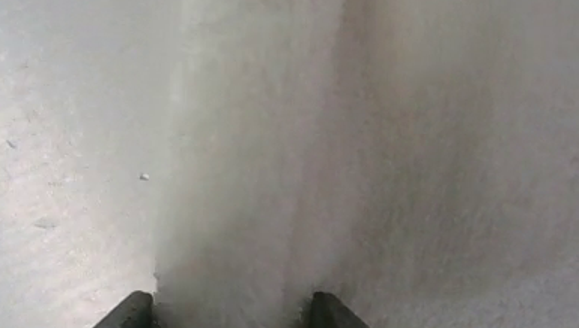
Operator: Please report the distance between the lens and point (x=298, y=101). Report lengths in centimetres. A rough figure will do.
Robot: 14 cm
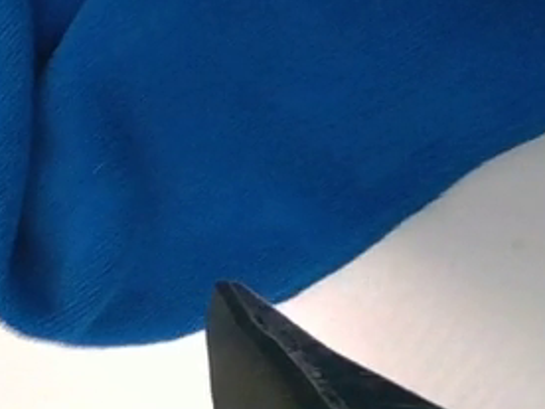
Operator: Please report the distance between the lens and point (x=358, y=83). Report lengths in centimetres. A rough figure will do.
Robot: 20 cm
